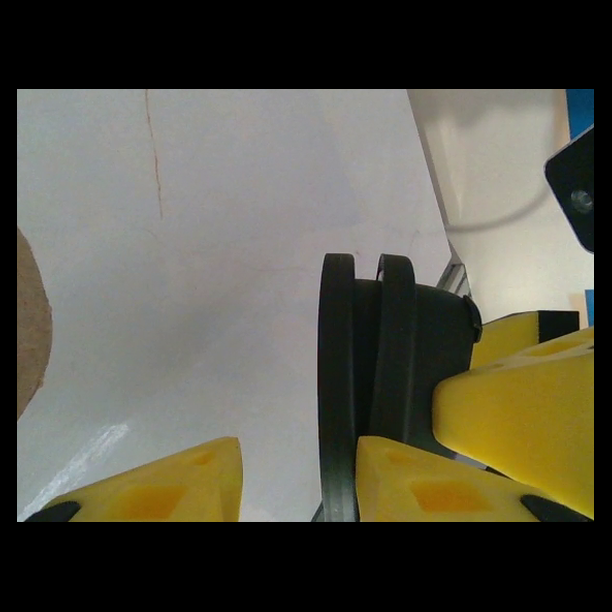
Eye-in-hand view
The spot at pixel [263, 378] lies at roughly 24 cm from the camera.
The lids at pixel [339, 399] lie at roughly 10 cm from the camera.
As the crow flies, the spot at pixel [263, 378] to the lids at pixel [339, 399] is 15 cm.
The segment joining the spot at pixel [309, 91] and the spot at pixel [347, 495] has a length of 26 cm.
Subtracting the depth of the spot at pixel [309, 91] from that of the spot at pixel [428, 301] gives -17 cm.
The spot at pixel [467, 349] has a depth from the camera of 11 cm.
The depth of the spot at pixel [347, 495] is 10 cm.
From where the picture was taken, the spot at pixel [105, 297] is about 17 cm away.
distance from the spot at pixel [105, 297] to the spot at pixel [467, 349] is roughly 14 cm
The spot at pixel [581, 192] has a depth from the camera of 15 cm.
